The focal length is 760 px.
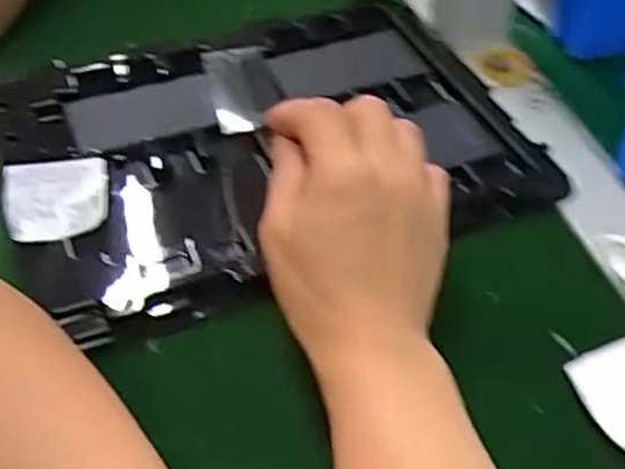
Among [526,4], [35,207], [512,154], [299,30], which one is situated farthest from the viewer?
[526,4]

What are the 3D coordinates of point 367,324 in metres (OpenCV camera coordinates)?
(0.021, 0.035, 0.293)

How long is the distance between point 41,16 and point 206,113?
0.16m

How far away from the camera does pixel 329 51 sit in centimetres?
49.6

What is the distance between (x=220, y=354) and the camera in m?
0.34

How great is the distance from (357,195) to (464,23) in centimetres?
41.8

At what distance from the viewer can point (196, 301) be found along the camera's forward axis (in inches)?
14.08

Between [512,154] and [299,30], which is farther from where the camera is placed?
[299,30]

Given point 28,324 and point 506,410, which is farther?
point 506,410

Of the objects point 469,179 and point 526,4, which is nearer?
point 469,179

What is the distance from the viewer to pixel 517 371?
34.0cm

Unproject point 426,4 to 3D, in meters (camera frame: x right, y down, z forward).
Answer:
(0.083, -0.167, 0.558)

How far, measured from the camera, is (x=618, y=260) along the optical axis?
359 millimetres

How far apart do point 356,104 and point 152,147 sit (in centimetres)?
14.8

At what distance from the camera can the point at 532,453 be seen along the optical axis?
0.32 meters

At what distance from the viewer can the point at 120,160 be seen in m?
0.42

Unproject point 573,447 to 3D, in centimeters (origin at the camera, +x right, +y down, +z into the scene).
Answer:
(10.7, 8.7, 31.1)

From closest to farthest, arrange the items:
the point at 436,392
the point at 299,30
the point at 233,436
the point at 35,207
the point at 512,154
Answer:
1. the point at 436,392
2. the point at 233,436
3. the point at 35,207
4. the point at 512,154
5. the point at 299,30

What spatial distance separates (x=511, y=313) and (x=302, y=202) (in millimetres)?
118

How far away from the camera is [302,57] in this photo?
0.49 m

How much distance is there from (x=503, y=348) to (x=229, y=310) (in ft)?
0.42

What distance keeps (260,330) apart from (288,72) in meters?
0.21

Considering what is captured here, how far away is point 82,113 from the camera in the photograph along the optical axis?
448 mm
